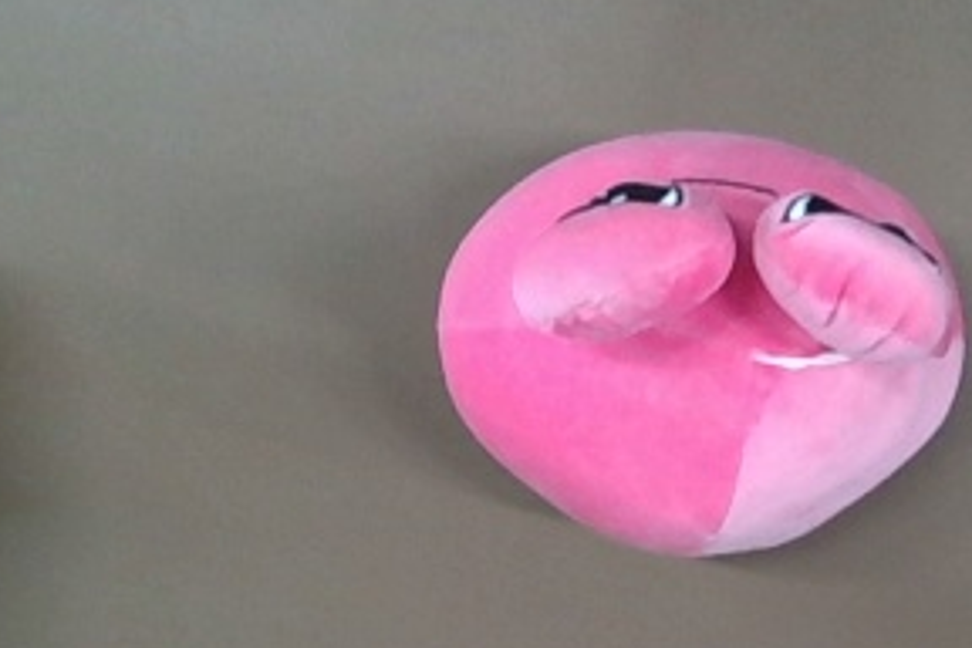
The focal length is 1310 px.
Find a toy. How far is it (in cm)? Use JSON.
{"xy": [703, 325], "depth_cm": 38.5}
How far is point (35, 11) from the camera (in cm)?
51.8
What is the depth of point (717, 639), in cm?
56.1
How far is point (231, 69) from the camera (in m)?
0.520
